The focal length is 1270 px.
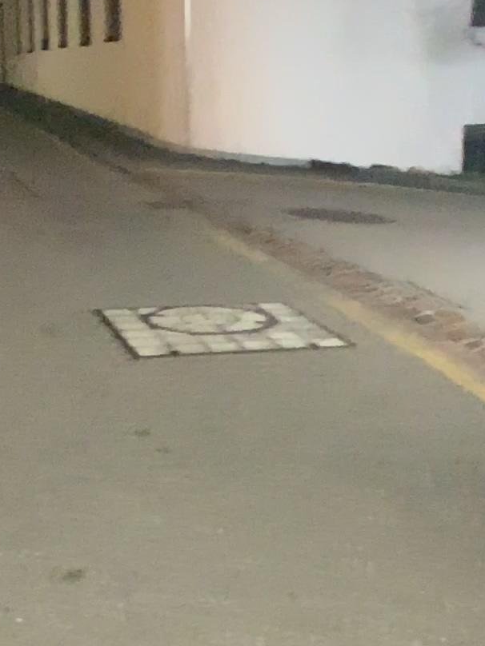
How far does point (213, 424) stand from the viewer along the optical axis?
475 cm

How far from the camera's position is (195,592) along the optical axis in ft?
11.1

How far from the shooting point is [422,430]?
4780 mm

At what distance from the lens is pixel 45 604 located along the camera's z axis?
3280mm

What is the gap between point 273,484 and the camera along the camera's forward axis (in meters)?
4.20
